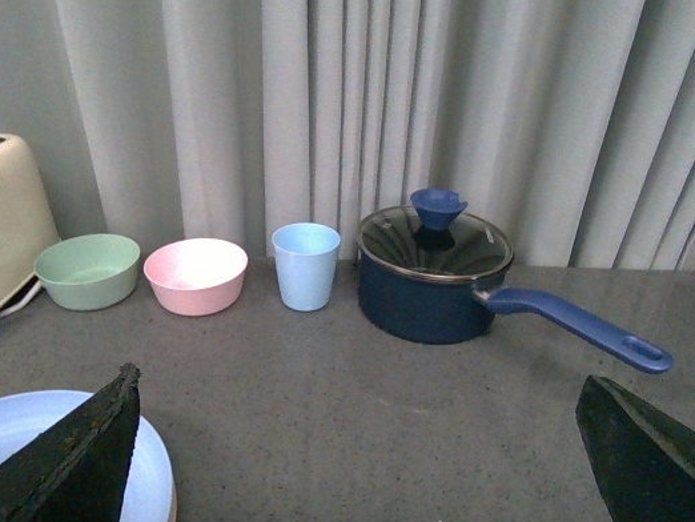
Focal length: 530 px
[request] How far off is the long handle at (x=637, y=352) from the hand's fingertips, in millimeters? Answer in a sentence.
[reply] I estimate 388 mm.
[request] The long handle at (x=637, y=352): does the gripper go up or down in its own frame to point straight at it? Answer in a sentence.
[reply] You'd move down.
